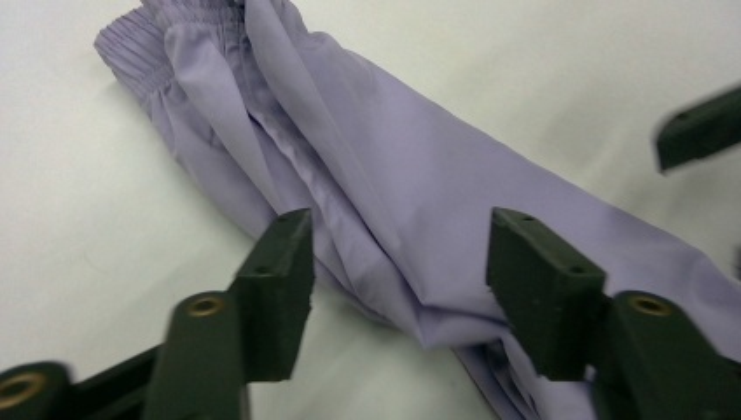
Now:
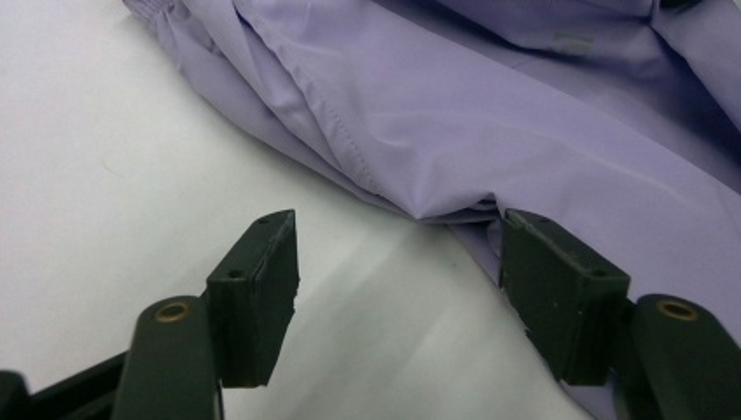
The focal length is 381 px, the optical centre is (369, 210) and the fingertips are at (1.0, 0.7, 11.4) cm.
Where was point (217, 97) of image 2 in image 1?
[219, 196]
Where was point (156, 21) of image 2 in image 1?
[150, 101]
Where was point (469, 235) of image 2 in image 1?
[471, 356]
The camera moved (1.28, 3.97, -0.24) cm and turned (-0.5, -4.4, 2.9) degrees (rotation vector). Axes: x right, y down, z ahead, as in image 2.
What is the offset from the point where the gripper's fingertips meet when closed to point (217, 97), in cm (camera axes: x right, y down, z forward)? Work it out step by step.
Match in image 1: (219, 196)
Lens distortion: small
With the camera's turn undone = (219, 196) rotated by (0.5, 4.4, -2.9) degrees = (251, 200)
Disparity in y = 200 - 97 = 103 px
Pixels from centre = 200 - 210 = -10 px
Depth = (focal length * move down - pixels from centre * move ahead) / disparity = (381 * 3.97 - (-10) * (-0.24)) / 103 = (1512.57 - 2.4) / 103 = 1510.17 / 103 = 14.7 cm
Right of the camera = (x - centre x) * depth / focal length = (217 - 369) * 14.7 / 381 = -5.9 cm
Down from the camera = (y - centre y) * depth / focal length = (97 - 210) * 14.7 / 381 = -4.4 cm
From the fingertips = (right, down, depth) - fingertips = (-5.9, -4.4, 14.7) - (1.0, 0.7, 11.4) = (-6.9, -5.1, 3.3) cm
Between the fingers? no
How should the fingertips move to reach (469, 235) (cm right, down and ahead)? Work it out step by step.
Match in image 1: (471, 356)
Lens distortion: small
With the camera's turn undone = (471, 356) rotated by (0.5, 4.4, -2.9) degrees = (510, 350)
Disparity in y = 350 - 235 = 115 px
Pixels from centre = 350 - 210 = 140 px
Depth = (focal length * move down - pixels from centre * move ahead) / disparity = (381 * 3.97 - 140 * (-0.24)) / 115 = (1512.57 - (-33.6)) / 115 = 1546.17 / 115 = 13.4 cm
Right of the camera = (x - centre x) * depth / focal length = (469 - 369) * 13.4 / 381 = 3.5 cm
Down from the camera = (y - centre y) * depth / focal length = (235 - 210) * 13.4 / 381 = 0.9 cm
From the fingertips = (right, down, depth) - fingertips = (3.5, 0.9, 13.4) - (1.0, 0.7, 11.4) = (2.5, 0.2, 2.0) cm
Between the fingers? no
